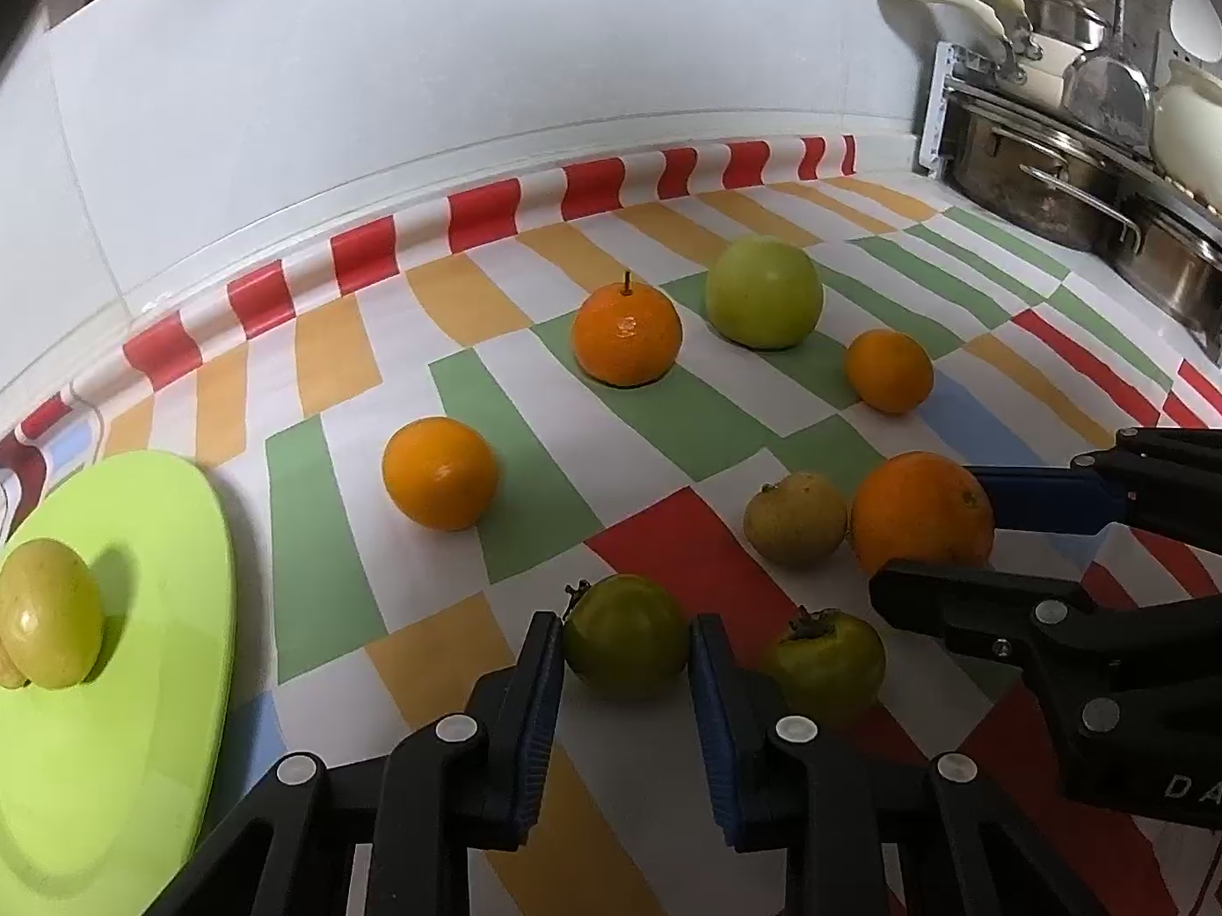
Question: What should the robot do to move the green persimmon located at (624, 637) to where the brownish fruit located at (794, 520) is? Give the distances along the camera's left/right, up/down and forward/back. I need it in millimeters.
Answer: 43 mm to the right, 23 mm up, 24 mm forward

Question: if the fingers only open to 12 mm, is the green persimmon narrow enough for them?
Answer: nope

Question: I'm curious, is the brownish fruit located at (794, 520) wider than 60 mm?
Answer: nope

